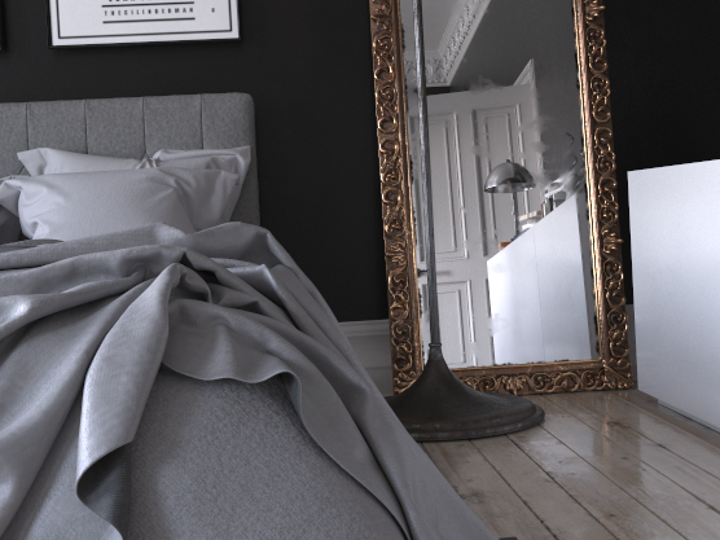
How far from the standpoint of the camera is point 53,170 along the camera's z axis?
444 cm

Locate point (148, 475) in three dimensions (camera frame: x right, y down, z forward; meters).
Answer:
(-0.36, 0.35, 1.96)

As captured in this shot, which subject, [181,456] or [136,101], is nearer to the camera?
[181,456]

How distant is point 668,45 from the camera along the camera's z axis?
4.91 metres

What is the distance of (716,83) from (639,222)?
40.7 inches

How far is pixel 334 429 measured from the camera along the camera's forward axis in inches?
83.7

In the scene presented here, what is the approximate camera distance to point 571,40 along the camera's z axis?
4789 mm

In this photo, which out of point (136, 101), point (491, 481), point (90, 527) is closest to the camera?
point (90, 527)

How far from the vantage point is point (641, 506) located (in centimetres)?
291

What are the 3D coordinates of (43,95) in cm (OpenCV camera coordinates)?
(-131, -72, 472)

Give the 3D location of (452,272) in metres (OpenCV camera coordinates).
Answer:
(0.38, 0.01, 4.71)

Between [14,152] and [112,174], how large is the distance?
624mm

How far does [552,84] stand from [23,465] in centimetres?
335

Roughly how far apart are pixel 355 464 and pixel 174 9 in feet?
10.1

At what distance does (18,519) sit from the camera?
194cm

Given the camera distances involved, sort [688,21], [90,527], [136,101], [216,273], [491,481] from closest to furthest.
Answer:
1. [90,527]
2. [216,273]
3. [491,481]
4. [136,101]
5. [688,21]

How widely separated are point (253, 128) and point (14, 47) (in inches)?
41.1

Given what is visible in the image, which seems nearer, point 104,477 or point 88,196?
point 104,477

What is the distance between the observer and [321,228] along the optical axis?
4834 millimetres

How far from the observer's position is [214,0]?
4.71m

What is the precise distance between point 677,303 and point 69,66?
2603mm

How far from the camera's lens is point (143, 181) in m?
4.13
